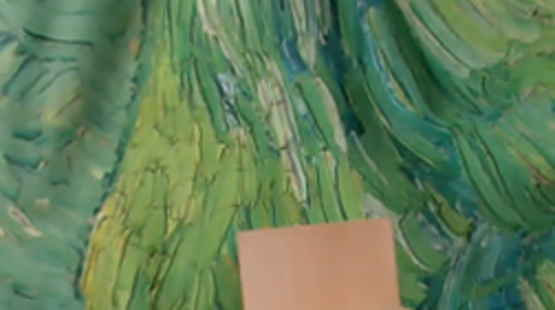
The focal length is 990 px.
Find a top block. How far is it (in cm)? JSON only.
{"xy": [316, 267], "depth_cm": 36.1}
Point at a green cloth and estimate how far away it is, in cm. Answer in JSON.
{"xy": [159, 53], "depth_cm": 41.6}
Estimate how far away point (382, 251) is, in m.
0.364
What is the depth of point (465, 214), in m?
0.414
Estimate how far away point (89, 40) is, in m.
0.409
